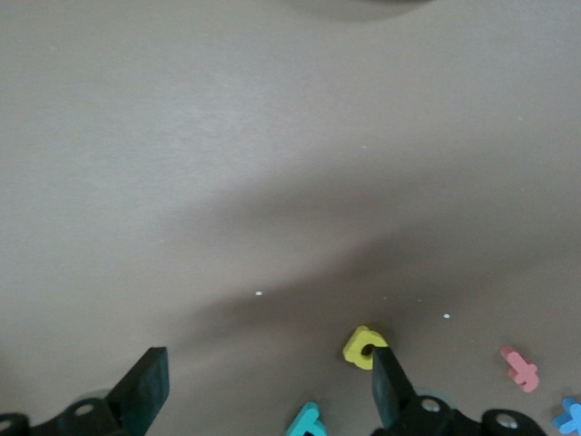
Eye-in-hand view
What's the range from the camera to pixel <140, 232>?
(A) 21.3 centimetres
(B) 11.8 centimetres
(A)
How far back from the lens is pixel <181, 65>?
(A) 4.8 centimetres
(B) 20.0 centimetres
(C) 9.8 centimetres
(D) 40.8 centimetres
(B)
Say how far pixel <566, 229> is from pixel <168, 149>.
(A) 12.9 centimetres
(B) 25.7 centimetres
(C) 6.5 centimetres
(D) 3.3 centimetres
(B)
